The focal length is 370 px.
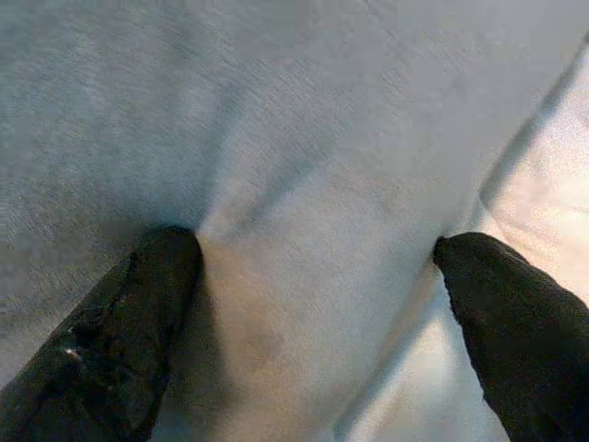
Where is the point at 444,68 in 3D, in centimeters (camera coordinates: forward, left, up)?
(9.3, -3.9, 3.8)

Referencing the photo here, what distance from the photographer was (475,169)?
0.109 metres

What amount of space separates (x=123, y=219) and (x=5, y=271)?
0.024 m

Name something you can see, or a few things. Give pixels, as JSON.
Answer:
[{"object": "white sheet", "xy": [543, 193]}]

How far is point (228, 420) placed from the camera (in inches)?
3.77

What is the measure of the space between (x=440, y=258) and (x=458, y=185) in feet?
0.077

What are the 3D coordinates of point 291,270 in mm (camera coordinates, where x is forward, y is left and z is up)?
(96, 1, -14)

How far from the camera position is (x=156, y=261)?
0.249ft

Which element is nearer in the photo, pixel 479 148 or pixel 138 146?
pixel 138 146

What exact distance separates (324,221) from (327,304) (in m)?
0.022

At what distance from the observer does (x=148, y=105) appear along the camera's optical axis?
7.3 centimetres

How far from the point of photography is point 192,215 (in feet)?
0.287

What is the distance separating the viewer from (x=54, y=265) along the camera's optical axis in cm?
7.7

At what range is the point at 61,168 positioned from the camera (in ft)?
0.232

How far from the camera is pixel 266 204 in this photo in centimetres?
8.8
